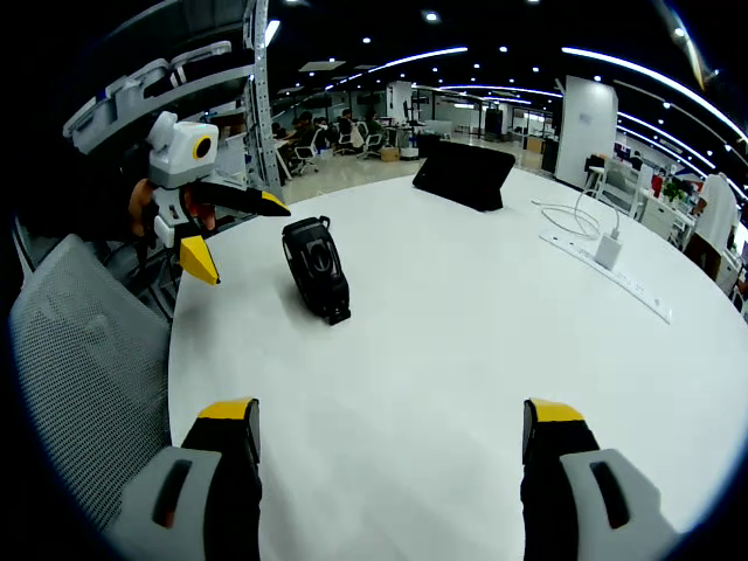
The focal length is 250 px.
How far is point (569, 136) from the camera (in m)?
3.069
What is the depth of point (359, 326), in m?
0.240
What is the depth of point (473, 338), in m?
0.220
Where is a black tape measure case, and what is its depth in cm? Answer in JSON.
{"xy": [310, 250], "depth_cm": 22.0}
